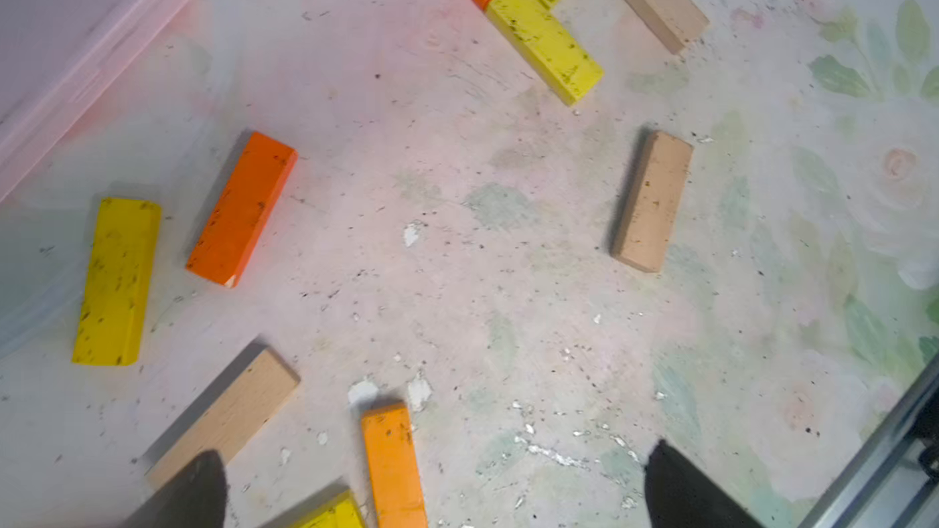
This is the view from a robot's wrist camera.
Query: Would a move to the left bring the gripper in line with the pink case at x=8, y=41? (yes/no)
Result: yes
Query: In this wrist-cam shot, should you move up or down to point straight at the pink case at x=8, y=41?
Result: up
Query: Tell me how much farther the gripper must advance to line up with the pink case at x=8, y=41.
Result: roughly 0.204 metres
